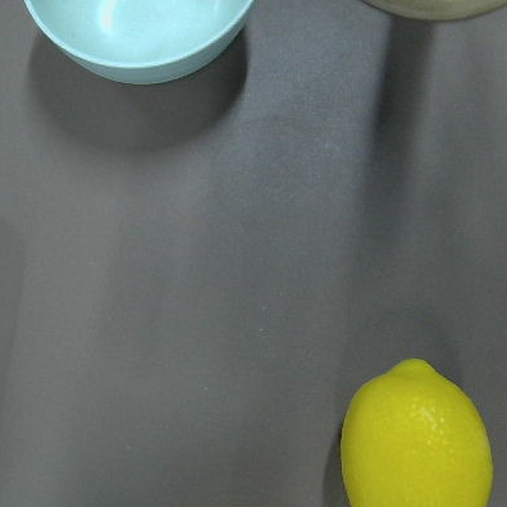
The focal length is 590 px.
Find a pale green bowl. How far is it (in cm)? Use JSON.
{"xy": [137, 31], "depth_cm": 36.4}
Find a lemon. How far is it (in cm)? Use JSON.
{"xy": [416, 456], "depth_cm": 25.0}
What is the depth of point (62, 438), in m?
0.328
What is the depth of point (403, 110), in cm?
34.2
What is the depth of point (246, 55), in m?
0.358
